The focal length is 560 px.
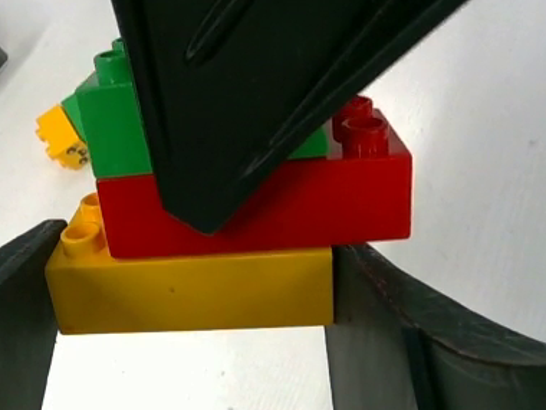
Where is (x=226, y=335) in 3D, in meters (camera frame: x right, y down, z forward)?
(-0.028, 0.076, 0.331)

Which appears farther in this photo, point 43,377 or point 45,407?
point 45,407

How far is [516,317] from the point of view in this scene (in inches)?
12.61

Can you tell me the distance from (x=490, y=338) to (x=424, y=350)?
10 mm

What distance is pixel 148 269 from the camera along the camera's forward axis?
0.386 ft

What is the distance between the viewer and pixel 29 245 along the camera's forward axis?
0.12m

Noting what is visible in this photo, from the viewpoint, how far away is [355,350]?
110mm

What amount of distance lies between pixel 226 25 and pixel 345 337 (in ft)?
0.22

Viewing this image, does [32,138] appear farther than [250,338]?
Yes

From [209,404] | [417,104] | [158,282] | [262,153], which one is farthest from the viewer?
[417,104]

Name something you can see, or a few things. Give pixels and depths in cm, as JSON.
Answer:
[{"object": "small loose yellow brick", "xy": [58, 137], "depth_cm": 34.3}, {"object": "red brick", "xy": [299, 200], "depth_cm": 11.4}]

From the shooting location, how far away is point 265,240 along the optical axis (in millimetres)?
117

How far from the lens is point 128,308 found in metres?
0.12

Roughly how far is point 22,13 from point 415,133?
11.98 inches

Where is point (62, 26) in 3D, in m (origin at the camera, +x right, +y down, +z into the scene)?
(-0.158, -0.134, 0.401)

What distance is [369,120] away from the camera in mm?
119

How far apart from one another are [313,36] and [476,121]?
29.1 centimetres

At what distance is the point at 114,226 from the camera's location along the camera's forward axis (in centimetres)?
11.5
